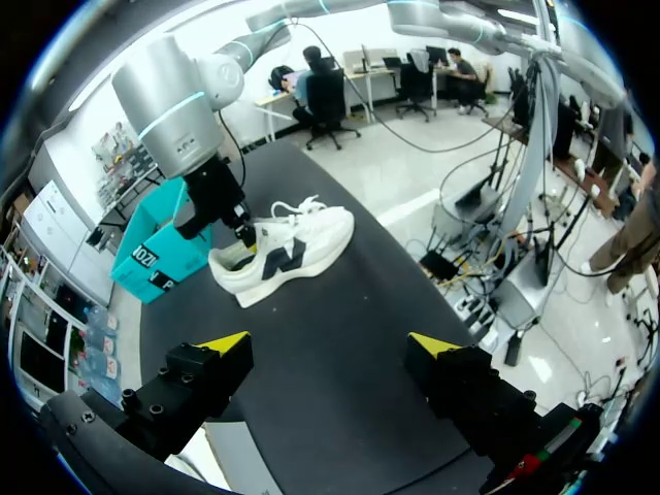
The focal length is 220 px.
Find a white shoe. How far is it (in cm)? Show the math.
Location: (299, 244)
Opposite edges: (263, 219), (306, 277)
Apparent span = sqrt((306 - 263)^2 + (277 - 219)^2) = 72 px
Actual span: about 13.2 cm
Depth = focal length * actual span / apparent span = 220 * 13.2 / 72 = 40.3 cm
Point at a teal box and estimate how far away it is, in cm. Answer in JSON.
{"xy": [155, 258], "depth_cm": 39.9}
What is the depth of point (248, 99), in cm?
232.5
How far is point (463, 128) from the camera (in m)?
2.284
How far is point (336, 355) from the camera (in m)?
0.312
